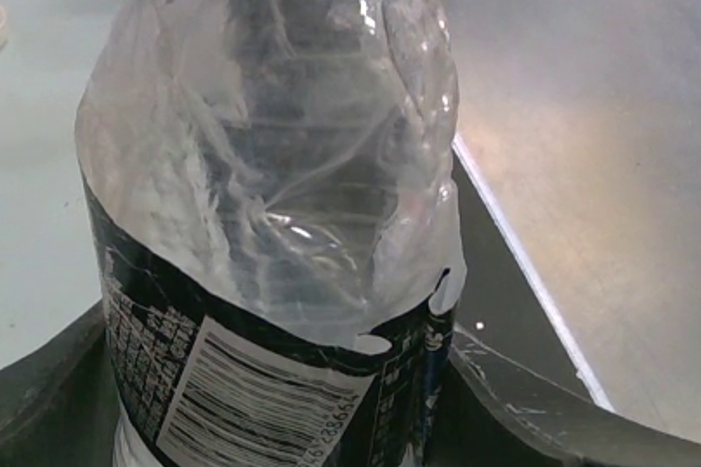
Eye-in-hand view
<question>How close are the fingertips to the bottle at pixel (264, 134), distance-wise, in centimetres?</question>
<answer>7.3</answer>
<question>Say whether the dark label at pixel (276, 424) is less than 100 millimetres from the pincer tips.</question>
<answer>yep</answer>
